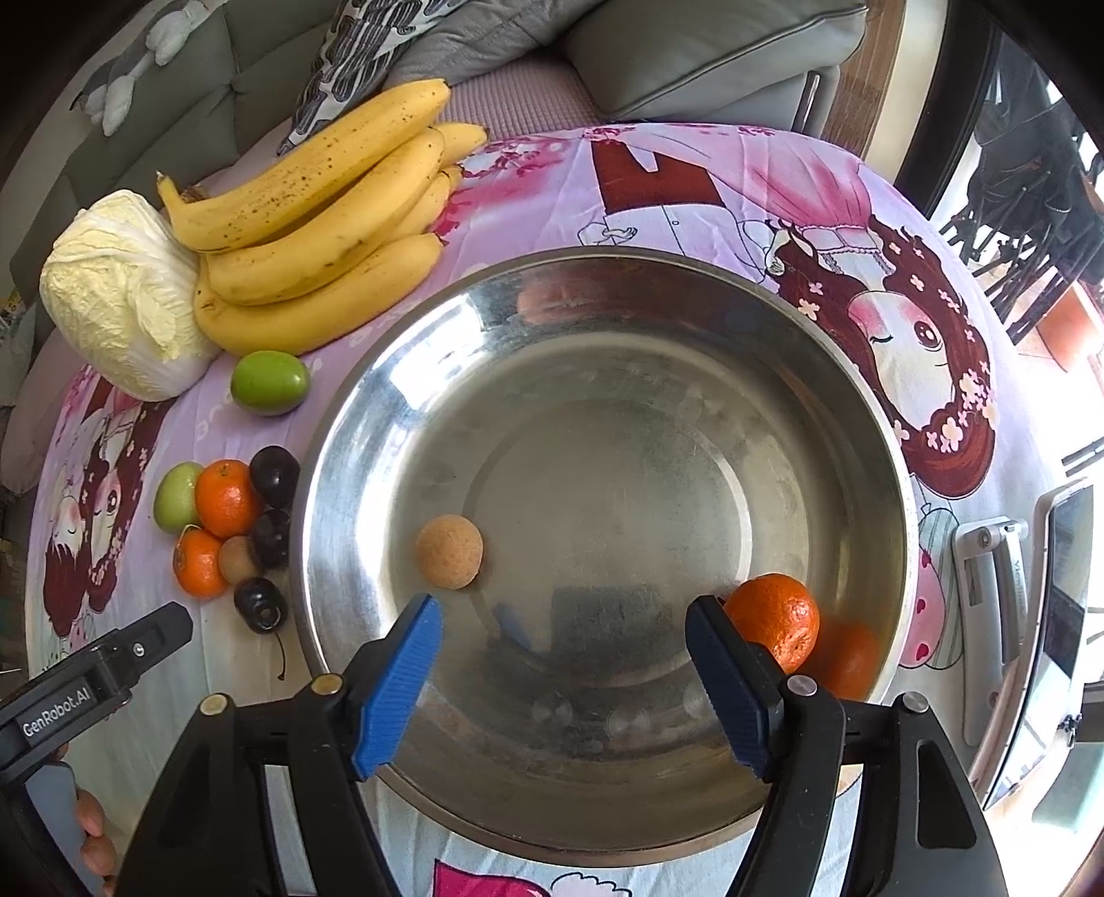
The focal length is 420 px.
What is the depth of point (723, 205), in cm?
21.6
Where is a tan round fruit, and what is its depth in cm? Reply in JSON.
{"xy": [450, 543], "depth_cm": 14.4}
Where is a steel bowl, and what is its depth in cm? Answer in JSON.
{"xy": [646, 434], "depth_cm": 17.3}
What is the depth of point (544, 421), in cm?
17.9
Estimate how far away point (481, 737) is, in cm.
13.9
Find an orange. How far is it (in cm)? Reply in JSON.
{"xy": [772, 608], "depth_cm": 11.9}
